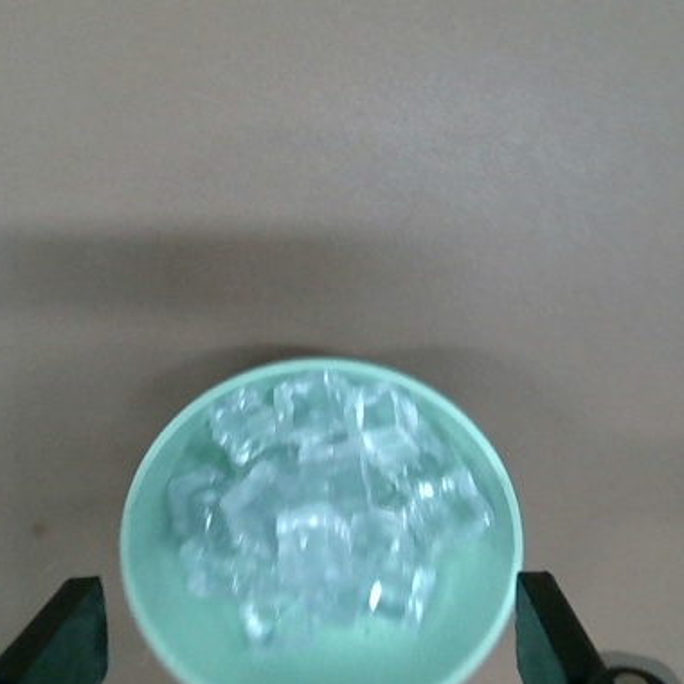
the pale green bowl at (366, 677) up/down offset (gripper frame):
down: 8 cm
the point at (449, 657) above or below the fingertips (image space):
below
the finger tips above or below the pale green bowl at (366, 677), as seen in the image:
above
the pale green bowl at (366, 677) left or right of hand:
right
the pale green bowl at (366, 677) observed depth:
25 cm
